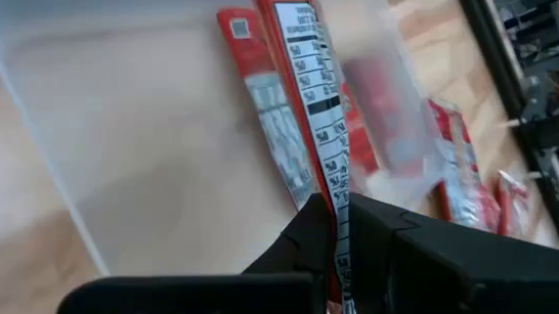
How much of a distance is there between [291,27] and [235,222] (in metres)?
0.171

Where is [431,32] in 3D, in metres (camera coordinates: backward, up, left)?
(-0.465, 0.183, -0.222)

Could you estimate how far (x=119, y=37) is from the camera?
0.227m

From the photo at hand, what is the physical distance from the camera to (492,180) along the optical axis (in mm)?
481

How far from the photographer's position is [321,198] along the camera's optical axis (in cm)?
9.6

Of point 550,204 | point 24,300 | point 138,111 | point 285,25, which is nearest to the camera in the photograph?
point 285,25

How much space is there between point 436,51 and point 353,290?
1.526 ft

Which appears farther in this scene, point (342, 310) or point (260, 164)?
point (260, 164)

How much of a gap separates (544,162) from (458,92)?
0.271 meters

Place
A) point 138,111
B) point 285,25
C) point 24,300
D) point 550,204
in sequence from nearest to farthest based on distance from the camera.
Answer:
point 285,25 < point 24,300 < point 138,111 < point 550,204

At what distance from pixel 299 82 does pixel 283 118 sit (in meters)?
0.152

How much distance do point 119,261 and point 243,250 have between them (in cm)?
7.6

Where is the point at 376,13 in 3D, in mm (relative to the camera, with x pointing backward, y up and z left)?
(-386, 172, -116)

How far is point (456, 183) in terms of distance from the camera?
0.364 m

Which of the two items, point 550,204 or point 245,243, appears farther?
point 550,204

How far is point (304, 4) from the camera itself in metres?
0.088

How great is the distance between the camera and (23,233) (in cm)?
17.1

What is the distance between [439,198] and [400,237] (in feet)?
1.118

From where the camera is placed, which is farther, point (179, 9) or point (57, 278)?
point (179, 9)

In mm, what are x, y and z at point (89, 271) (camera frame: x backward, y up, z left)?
(-178, -59, 98)

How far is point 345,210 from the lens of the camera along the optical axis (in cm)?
8.9

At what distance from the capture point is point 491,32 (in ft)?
1.896

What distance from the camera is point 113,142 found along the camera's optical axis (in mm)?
208
